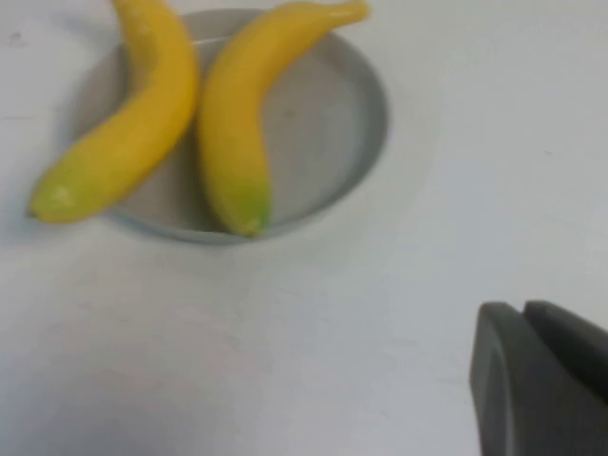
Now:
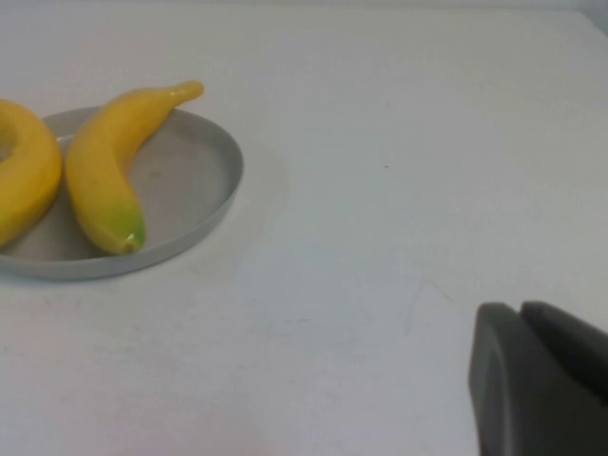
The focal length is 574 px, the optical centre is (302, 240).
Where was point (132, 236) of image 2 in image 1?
[256, 221]
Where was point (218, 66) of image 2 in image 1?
out of view
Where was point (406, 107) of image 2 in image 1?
[599, 74]
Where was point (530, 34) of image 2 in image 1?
out of view
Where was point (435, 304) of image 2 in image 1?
hidden
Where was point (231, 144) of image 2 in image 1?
[382, 95]
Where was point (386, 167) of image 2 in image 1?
[556, 163]
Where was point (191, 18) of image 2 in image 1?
out of view
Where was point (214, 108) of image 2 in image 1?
[370, 25]
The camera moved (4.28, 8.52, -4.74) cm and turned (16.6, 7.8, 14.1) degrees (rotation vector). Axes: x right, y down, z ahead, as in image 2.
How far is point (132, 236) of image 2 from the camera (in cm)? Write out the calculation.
In image 1: (256, 221)
Lens distortion: small
Corrected for the turn = (256, 221) rotated by (-16.6, -7.8, -14.1) degrees = (191, 413)
Parallax in y = 413 - 236 = 177 px
Pixels from centre = 413 - 240 = 173 px
Depth = (focal length * move down - pixels from centre * move ahead) / parallax = (574 * 8.52 - 173 * (-4.74)) / 177 = (4890.48 - (-820.02)) / 177 = 5710.5 / 177 = 32.3 cm
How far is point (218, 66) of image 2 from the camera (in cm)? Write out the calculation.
In image 1: out of view, so can't triangulate
Estimated depth ~ 57.9 cm
